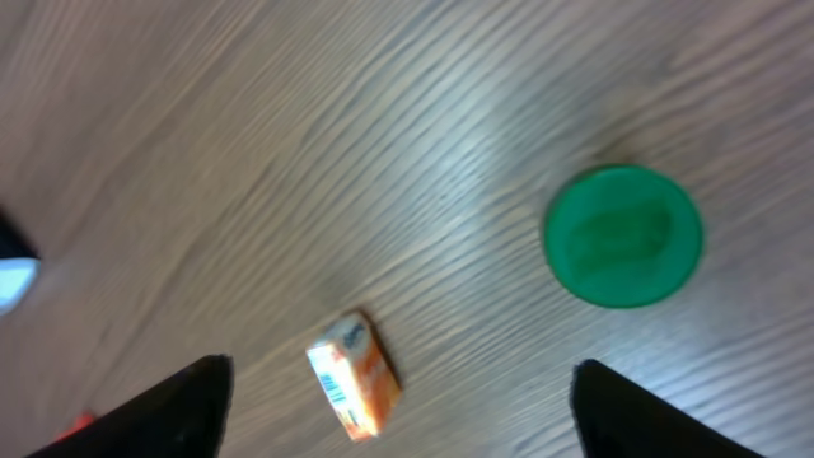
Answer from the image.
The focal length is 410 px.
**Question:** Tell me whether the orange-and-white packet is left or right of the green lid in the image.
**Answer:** left

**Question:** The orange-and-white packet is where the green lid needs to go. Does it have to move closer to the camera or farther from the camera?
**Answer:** farther

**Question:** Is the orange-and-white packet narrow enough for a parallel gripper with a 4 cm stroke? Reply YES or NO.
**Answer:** NO.

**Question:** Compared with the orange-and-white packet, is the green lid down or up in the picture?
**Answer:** up

